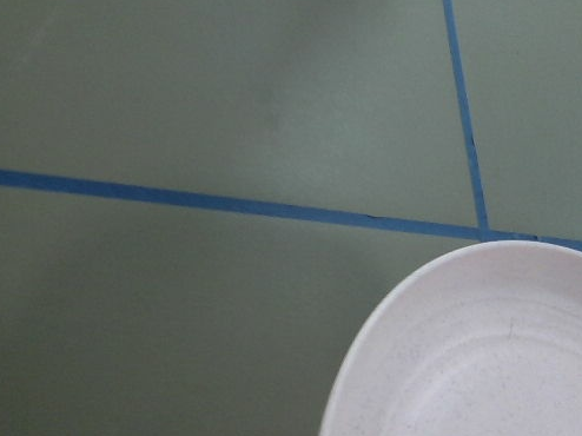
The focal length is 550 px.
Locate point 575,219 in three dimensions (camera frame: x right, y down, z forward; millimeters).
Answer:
(257, 2, 504)

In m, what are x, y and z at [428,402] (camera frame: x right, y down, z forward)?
(0.052, 0.071, 0.208)

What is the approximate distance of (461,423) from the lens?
0.210 m

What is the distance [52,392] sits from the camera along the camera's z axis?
29.6 cm

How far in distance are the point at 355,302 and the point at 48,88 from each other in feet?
0.830

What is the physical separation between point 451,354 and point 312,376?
156 mm

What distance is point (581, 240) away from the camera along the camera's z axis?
49.6 cm

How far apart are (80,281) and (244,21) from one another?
245 mm

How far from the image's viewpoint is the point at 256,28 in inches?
17.56

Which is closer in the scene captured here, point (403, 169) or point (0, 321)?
point (0, 321)

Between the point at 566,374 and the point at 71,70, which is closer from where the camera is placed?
the point at 566,374

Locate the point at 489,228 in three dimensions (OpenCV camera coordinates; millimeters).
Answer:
(165, 9, 463)

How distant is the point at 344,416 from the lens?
186 mm

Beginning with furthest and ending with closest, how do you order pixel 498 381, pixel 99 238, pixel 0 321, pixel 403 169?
pixel 403 169 > pixel 99 238 > pixel 0 321 > pixel 498 381

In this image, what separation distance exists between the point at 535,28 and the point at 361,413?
0.525 m

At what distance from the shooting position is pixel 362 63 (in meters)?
0.477

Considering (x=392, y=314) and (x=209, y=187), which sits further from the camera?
(x=209, y=187)

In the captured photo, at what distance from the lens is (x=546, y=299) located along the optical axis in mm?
235

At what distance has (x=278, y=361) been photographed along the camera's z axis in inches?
13.85

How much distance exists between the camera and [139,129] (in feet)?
1.230

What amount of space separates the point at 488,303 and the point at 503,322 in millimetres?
12

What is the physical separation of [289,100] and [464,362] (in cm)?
27.0

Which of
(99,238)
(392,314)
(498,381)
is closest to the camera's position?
(392,314)
